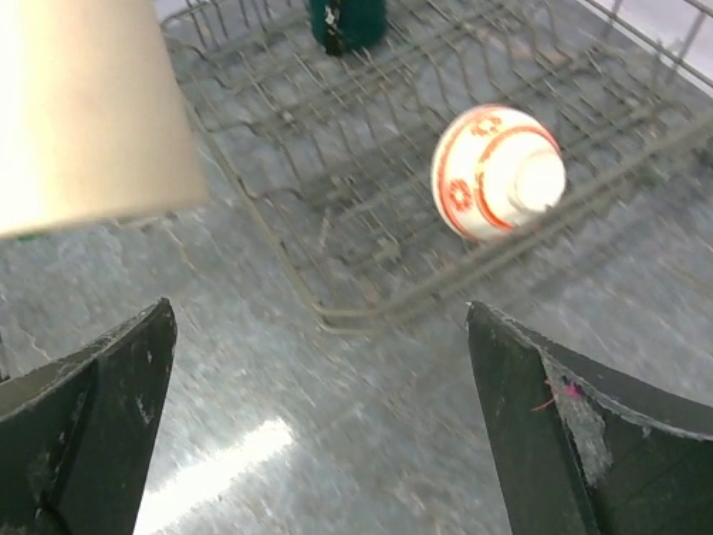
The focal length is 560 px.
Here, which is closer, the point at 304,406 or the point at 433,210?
the point at 304,406

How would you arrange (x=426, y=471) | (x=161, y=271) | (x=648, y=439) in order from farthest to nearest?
(x=161, y=271) > (x=426, y=471) > (x=648, y=439)

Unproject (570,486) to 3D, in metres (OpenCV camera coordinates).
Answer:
(0.034, 0.035, 0.092)

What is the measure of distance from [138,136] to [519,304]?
37.8cm

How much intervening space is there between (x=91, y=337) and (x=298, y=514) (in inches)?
9.40

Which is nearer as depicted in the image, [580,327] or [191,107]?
[580,327]

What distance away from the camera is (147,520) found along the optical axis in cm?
41.0

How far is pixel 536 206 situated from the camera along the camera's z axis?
0.419 m

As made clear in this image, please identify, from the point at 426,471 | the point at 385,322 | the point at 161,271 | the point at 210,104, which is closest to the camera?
the point at 426,471

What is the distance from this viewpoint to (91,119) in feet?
0.460

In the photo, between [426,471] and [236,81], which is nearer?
[426,471]

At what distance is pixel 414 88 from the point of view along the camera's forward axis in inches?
22.96

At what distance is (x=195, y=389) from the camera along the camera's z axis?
1.488ft

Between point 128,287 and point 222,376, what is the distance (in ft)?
0.431

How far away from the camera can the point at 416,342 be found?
459mm

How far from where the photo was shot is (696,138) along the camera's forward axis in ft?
1.468

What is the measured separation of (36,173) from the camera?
0.441ft

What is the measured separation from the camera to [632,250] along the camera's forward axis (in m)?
0.482

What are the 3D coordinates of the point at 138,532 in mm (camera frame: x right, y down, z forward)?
(-160, 195, 407)

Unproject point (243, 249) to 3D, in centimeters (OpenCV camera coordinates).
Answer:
(-10.5, -1.7, 51.4)

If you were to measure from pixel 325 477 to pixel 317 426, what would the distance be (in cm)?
3.8

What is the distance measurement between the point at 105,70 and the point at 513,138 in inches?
13.19

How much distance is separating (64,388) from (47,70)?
8.9 cm
